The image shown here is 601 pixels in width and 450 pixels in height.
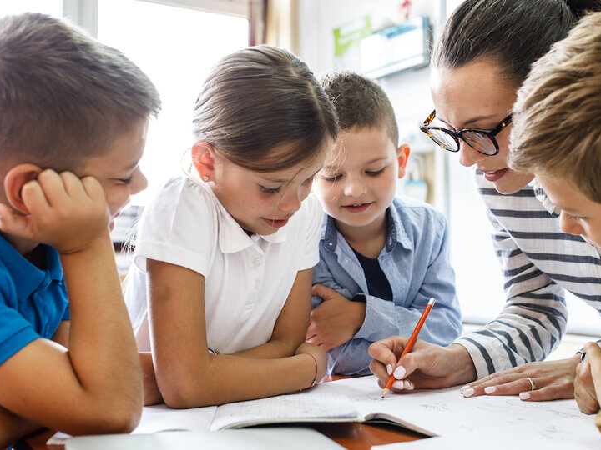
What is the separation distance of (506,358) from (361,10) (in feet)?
7.64

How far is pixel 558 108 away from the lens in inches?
27.6

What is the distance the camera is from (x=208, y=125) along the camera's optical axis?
1019 millimetres

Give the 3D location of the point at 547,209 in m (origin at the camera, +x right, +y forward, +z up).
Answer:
(0.46, 1.12, 0.03)

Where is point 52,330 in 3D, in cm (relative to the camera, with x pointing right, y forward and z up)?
(-37, 92, -16)

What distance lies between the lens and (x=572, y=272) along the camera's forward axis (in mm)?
1113

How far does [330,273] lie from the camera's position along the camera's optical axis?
1.34 meters

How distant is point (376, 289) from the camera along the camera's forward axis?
4.43 feet

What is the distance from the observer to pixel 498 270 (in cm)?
222

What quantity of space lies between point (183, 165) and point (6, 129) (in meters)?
0.41

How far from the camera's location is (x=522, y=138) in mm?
751

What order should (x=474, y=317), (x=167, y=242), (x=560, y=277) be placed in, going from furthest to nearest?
(x=474, y=317) > (x=560, y=277) > (x=167, y=242)

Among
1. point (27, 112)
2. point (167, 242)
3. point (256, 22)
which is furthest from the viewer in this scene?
point (256, 22)

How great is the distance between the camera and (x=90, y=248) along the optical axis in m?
0.76

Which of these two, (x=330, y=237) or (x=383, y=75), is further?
(x=383, y=75)

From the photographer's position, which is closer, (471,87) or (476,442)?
(476,442)

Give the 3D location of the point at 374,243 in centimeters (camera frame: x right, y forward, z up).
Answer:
(17, 140, -4)

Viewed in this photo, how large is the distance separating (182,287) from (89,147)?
0.25 meters

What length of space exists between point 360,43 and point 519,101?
7.46ft

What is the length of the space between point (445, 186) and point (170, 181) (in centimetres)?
163

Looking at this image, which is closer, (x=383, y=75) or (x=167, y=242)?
(x=167, y=242)

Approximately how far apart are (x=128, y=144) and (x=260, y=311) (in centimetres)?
41

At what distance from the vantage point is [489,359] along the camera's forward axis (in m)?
1.02
